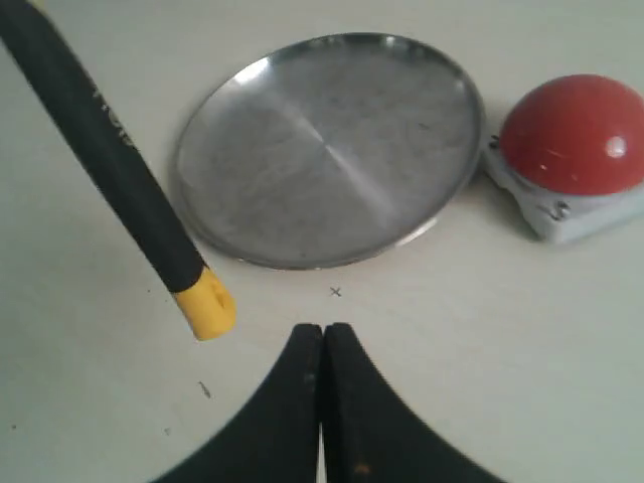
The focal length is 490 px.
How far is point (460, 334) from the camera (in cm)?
30.6
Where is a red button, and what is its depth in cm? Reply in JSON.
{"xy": [574, 135], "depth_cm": 29.3}
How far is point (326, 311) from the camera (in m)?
0.336
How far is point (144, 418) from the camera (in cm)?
32.0
